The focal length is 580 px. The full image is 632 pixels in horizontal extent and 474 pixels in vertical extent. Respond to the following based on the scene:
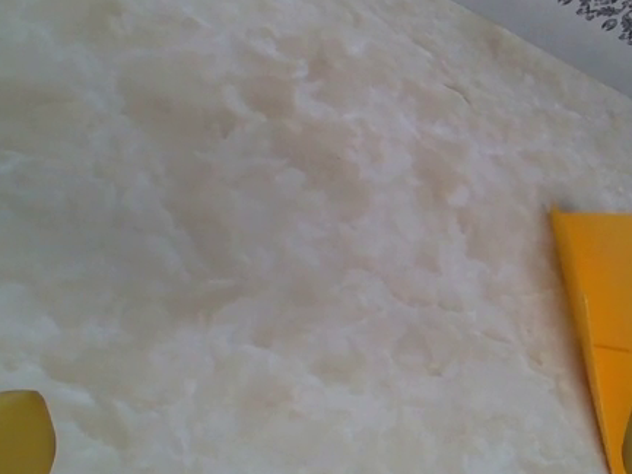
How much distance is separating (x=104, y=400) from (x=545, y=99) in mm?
453

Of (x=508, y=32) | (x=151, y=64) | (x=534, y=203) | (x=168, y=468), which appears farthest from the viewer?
(x=508, y=32)

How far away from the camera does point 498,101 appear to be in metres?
0.49

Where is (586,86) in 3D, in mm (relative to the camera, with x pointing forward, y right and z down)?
(569, 275, -153)

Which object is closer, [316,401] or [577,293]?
[316,401]

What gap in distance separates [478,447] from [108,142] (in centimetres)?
27.0

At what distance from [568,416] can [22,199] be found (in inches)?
13.77

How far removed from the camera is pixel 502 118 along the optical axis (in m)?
0.48

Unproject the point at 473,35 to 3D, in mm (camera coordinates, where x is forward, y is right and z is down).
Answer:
(515, 145, -185)

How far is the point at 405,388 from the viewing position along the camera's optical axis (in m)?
0.33

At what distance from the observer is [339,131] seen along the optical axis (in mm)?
390

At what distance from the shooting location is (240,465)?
0.27 metres

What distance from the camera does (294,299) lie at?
32.1cm

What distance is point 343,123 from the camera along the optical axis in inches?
15.53

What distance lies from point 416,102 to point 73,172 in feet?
0.85

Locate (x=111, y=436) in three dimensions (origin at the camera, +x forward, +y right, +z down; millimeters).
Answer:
(254, -89, 87)

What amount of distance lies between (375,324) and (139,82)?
0.650 feet

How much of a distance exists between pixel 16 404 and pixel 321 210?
275 mm

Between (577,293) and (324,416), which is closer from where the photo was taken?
(324,416)

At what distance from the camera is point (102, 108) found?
1.040 ft

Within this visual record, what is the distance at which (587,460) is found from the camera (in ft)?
1.21

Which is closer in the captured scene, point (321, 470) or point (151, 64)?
point (321, 470)

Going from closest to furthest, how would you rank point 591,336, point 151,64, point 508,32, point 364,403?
1. point 364,403
2. point 151,64
3. point 591,336
4. point 508,32
